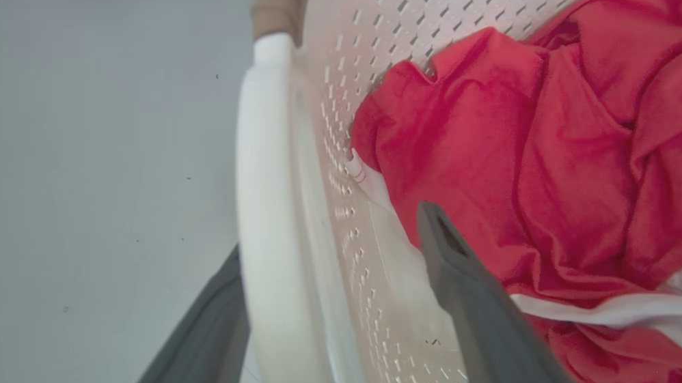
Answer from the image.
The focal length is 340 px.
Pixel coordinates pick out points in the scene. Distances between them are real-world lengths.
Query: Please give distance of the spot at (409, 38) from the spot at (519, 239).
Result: Just about 120 mm.
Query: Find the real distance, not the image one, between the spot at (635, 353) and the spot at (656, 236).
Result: Roughly 52 mm.
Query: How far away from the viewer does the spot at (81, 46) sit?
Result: Roughly 221 mm from the viewpoint.
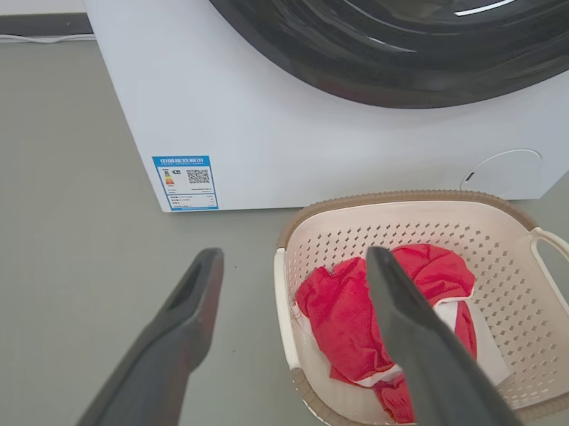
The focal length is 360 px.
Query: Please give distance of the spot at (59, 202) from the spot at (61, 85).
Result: Just about 322 mm.
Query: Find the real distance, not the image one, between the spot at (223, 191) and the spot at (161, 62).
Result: Roughly 204 mm.
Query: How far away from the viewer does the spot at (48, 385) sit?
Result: Roughly 431 mm from the viewpoint.
